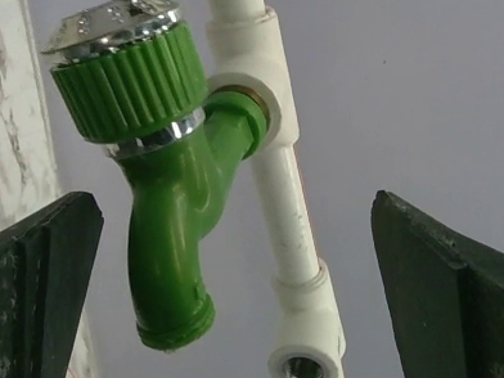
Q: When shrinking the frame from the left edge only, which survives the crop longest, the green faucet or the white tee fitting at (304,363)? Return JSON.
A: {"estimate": "the white tee fitting"}
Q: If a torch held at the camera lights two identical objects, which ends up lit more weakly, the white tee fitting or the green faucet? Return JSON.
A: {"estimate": "the white tee fitting"}
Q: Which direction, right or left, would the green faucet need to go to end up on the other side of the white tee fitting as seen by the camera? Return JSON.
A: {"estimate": "right"}
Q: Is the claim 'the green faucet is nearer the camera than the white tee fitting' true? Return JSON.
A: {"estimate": "yes"}
